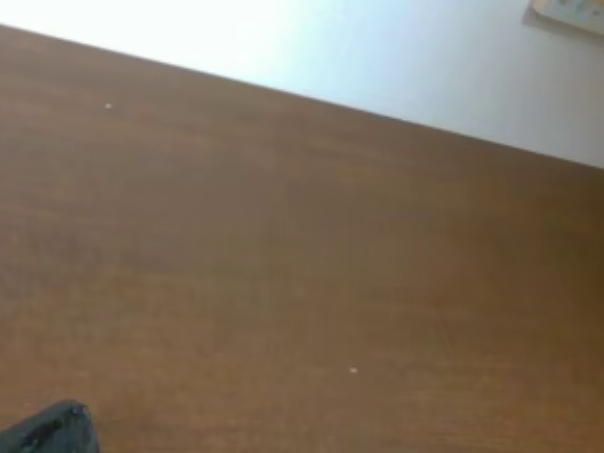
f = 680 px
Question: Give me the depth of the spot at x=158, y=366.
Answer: 33.1 centimetres

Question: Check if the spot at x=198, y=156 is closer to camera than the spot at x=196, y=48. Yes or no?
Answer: yes

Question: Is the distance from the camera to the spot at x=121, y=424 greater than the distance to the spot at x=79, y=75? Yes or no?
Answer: no

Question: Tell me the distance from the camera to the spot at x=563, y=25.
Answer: 61.6 centimetres

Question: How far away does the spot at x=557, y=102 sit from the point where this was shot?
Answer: 66.6 centimetres

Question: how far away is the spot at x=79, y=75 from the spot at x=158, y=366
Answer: 29.5 centimetres

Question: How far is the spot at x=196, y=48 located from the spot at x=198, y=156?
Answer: 15.2 centimetres

